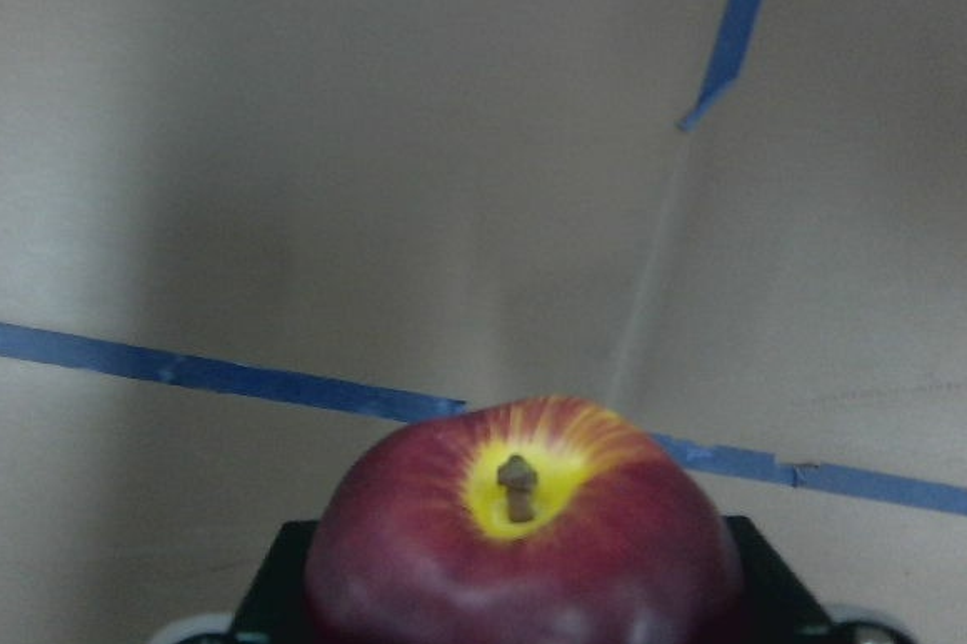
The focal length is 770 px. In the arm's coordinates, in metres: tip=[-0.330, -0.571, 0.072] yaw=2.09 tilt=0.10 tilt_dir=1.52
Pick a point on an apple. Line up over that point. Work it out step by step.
Apple: at (519, 533)
Going straight down, the gripper lands at: (511, 545)
Offset right in the image ≈ -0.001 m
Offset up in the image ≈ 0.014 m
Image right, in the arm's axes = (cos(yaw), sin(yaw)) = (cos(2.09), sin(2.09)) = (-0.496, 0.868)
Image up, in the arm's axes = (-sin(yaw), cos(yaw)) = (-0.868, -0.496)
Move = offset right × image right + offset up × image up = -0.001 × (-0.496, 0.868) + 0.014 × (-0.868, -0.496) = (-0.012, -0.008) m
New position = tip + move = (-0.330, -0.571) + (-0.012, -0.008) = (-0.342, -0.579) m
Length of the move = √((-0.012)² + (-0.008)²) = 0.014 m
Lined up to begin with (within 0.02 m)? 0.014 < 0.02, so yes
